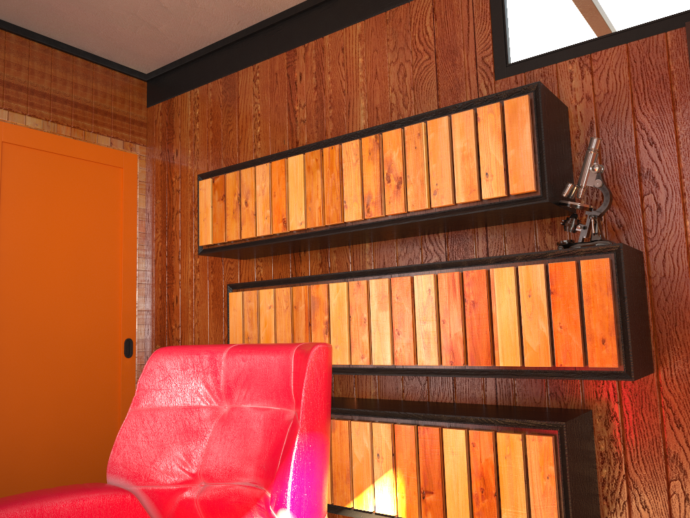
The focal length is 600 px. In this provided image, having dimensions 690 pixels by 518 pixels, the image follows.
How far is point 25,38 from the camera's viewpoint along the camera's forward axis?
3100 mm

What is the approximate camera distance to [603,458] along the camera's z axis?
6.48 feet

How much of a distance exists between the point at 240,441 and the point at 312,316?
91cm

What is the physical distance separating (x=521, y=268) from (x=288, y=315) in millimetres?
985

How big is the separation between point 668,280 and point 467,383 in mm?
792

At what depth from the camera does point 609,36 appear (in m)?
2.07

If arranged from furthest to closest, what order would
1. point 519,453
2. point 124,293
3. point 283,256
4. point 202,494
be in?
point 124,293
point 283,256
point 519,453
point 202,494

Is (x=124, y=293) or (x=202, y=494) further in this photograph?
(x=124, y=293)

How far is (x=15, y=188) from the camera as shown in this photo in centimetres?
301

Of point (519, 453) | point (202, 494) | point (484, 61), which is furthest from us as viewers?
point (484, 61)

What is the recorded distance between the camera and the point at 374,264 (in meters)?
2.58

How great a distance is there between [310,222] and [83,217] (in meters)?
1.58

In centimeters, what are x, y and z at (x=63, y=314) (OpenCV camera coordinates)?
(-148, 29, 315)

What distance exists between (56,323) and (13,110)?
3.62 feet

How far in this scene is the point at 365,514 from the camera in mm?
2169

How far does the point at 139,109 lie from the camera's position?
143 inches

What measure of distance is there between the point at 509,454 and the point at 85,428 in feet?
7.66

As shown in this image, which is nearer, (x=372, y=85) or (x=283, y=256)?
(x=372, y=85)

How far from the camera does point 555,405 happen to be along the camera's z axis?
6.83ft

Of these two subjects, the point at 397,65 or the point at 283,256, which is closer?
the point at 397,65

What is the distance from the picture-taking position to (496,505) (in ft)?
6.09

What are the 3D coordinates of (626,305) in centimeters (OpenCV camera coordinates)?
(80, 13, 169)

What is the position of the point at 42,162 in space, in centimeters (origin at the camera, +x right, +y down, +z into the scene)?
(-159, -51, 313)
